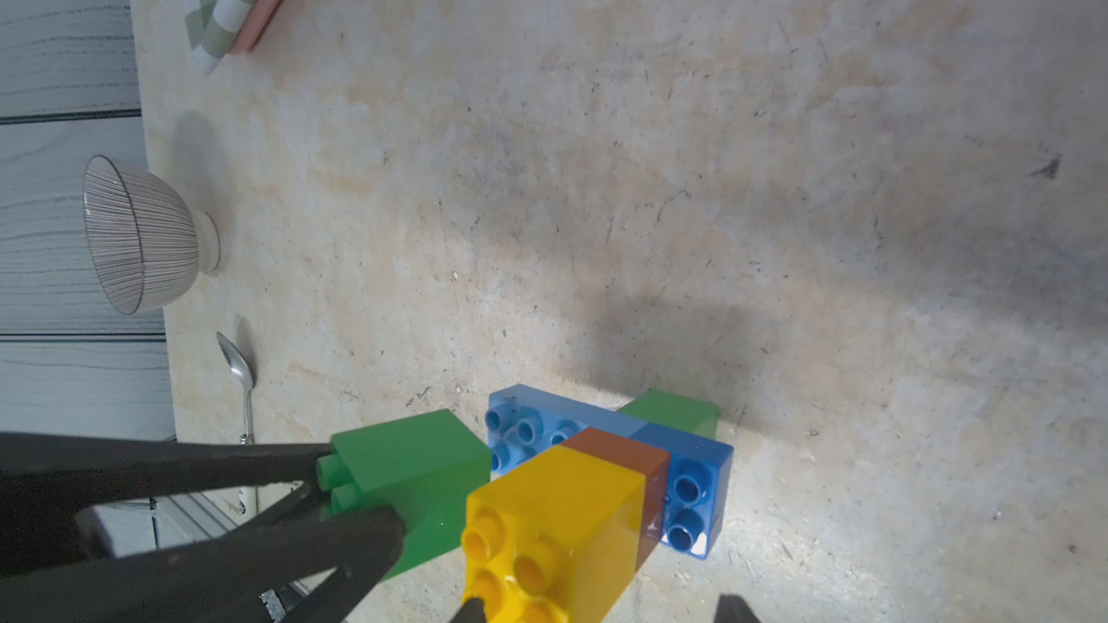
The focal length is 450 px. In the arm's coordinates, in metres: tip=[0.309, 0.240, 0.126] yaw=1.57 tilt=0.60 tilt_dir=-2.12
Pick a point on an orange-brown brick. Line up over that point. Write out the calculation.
Orange-brown brick: at (633, 453)
Where the gripper would land: (699, 493)
Error right in the image ≈ -0.017 m
Error up in the image ≈ 0.014 m
Image right, in the arm's axes = (cos(yaw), sin(yaw)) = (cos(1.57), sin(1.57)) = (0.001, 1.000)
Image up, in the arm's axes = (-sin(yaw), cos(yaw)) = (-1.000, 0.001)
Move = error right · image right + error up · image up = -0.017 · (0.001, 1.000) + 0.014 · (-1.000, 0.001) = (-0.014, -0.017) m
Goal = tip + move = (0.309, 0.240) + (-0.014, -0.017) = (0.295, 0.223) m
Length of the move = √((-0.014)² + (-0.017)²) = 0.022 m
Lined up to begin with (within 0.02 m)? 0.022 ≥ 0.02, so no
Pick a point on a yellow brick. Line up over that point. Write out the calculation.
Yellow brick: at (563, 501)
Where the gripper would land: (699, 493)
Error right in the image ≈ -0.020 m
Error up in the image ≈ 0.013 m
Image right, in the arm's axes = (cos(yaw), sin(yaw)) = (cos(1.57), sin(1.57)) = (0.001, 1.000)
Image up, in the arm's axes = (-sin(yaw), cos(yaw)) = (-1.000, 0.001)
Move = error right · image right + error up · image up = -0.020 · (0.001, 1.000) + 0.013 · (-1.000, 0.001) = (-0.013, -0.020) m
Goal = tip + move = (0.309, 0.240) + (-0.013, -0.020) = (0.296, 0.220) m
Length of the move = √((-0.013)² + (-0.020)²) = 0.024 m
Lined up to begin with (within 0.02 m)? 0.024 ≥ 0.02, so no
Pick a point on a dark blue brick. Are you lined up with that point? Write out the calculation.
Dark blue brick: at (689, 480)
Where the gripper would land: (699, 493)
Error right in the image ≈ -0.004 m
Error up in the image ≈ 0.004 m
Image right, in the arm's axes = (cos(yaw), sin(yaw)) = (cos(1.57), sin(1.57)) = (0.001, 1.000)
Image up, in the arm's axes = (-sin(yaw), cos(yaw)) = (-1.000, 0.001)
Move = error right · image right + error up · image up = -0.004 · (0.001, 1.000) + 0.004 · (-1.000, 0.001) = (-0.004, -0.004) m
Goal = tip + move = (0.309, 0.240) + (-0.004, -0.004) = (0.305, 0.236) m
Length of the move = √((-0.004)² + (-0.004)²) = 0.006 m
Lined up (within 0.02 m)? 0.006 < 0.02, so yes
